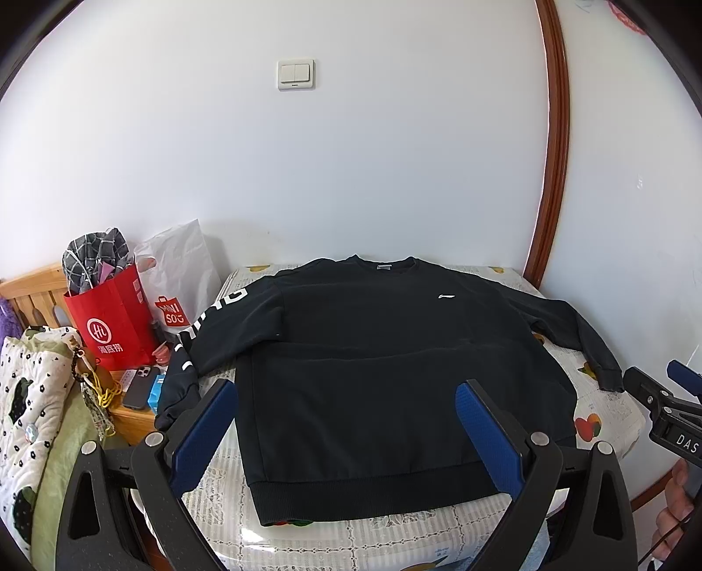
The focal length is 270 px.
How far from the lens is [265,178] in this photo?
1.991 feet

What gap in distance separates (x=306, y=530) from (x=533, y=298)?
0.735 metres

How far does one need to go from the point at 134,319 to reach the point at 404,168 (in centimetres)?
80.8

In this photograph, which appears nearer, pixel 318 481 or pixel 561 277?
pixel 318 481

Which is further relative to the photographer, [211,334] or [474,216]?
[474,216]

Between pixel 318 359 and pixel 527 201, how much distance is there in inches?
31.99

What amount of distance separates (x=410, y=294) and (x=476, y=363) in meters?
0.253

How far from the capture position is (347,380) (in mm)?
392

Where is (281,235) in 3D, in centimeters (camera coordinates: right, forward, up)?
(-17.6, 69.4, 18.8)

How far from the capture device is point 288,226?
0.683 m

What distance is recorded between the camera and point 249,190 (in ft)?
2.022

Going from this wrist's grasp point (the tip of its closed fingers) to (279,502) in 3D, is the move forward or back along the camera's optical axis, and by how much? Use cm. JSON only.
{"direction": "forward", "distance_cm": 9.9}

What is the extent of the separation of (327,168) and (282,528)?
0.709 metres

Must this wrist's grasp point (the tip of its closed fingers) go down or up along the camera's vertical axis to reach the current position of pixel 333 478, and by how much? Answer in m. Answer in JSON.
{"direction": "down", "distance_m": 0.161}

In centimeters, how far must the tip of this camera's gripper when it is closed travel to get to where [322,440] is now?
22.1

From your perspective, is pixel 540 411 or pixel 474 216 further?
pixel 474 216

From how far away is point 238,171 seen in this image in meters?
0.586

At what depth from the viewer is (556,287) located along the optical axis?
2.358ft

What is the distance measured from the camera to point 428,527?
21.9 centimetres

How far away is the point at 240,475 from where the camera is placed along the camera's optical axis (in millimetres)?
267

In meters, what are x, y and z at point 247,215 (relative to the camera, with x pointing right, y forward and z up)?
(-0.263, 0.651, 0.236)

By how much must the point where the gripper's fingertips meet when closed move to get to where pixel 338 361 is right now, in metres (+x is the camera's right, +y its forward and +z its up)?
(-0.014, 0.293, -0.053)

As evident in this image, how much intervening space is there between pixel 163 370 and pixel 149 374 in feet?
0.146

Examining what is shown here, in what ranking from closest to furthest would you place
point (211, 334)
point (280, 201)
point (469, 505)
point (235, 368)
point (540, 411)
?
point (469, 505) → point (540, 411) → point (235, 368) → point (211, 334) → point (280, 201)

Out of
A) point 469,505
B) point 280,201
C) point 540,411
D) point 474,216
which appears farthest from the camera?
point 474,216

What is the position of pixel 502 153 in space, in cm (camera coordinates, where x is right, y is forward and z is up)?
(45.9, 61.3, 44.9)

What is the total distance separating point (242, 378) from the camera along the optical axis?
1.248ft
